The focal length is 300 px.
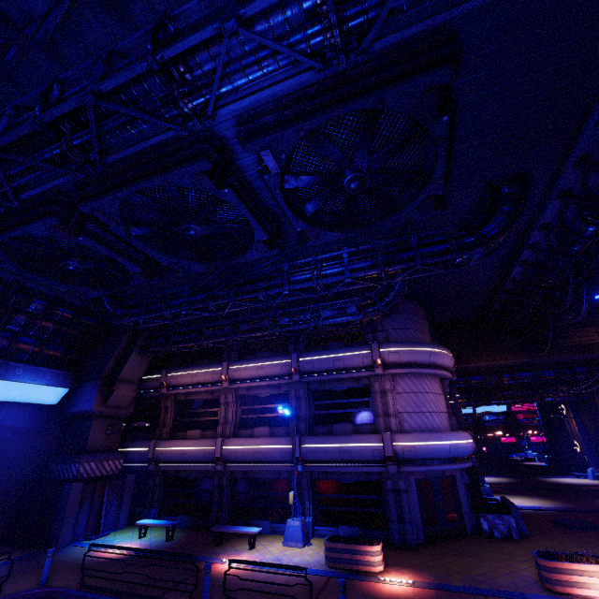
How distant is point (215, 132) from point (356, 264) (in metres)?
6.39

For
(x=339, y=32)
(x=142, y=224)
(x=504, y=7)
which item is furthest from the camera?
(x=142, y=224)

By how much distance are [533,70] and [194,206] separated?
10155 millimetres

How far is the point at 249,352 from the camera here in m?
21.0

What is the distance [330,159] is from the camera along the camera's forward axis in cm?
859

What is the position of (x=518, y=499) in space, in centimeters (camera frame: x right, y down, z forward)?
(1641, 1494, 2239)

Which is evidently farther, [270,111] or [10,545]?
[10,545]

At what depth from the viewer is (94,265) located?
13.0 metres

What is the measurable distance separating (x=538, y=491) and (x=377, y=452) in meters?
20.8

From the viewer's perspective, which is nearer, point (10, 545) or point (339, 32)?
point (339, 32)

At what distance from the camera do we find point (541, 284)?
613 inches

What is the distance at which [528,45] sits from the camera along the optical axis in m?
6.89

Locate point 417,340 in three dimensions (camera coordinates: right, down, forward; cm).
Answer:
(708, 244, 1792)

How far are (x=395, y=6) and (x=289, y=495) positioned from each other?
17817mm

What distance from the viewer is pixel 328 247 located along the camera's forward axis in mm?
14039

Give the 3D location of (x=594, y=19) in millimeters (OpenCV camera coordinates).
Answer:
(6389, -6065, 6480)

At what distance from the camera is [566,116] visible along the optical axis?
848 centimetres

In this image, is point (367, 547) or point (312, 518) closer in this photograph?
point (367, 547)

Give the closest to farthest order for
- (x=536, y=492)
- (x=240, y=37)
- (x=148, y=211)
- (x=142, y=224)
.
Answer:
(x=240, y=37) < (x=148, y=211) < (x=142, y=224) < (x=536, y=492)

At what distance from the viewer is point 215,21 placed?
153 inches

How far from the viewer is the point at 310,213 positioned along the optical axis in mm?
10555

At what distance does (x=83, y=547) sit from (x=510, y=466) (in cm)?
5145

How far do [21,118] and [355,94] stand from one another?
6799mm
